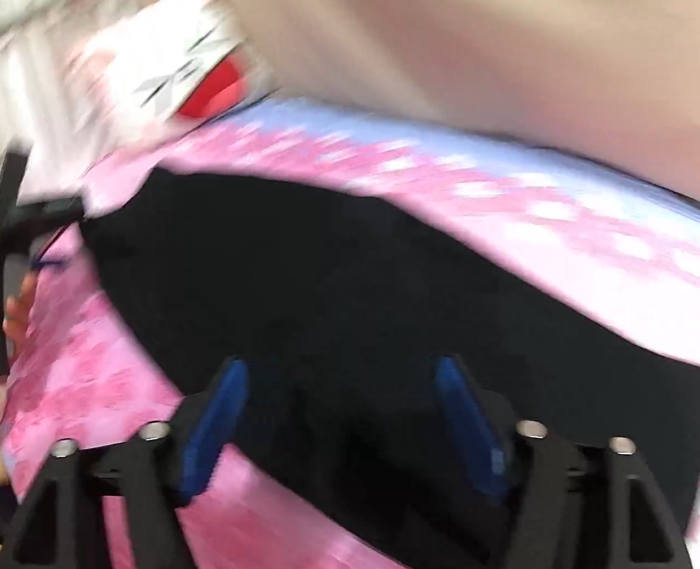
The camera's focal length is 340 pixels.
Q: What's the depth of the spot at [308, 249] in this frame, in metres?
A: 0.290
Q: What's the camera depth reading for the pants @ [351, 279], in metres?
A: 0.268
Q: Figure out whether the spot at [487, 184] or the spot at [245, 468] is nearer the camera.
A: spot at [245, 468]
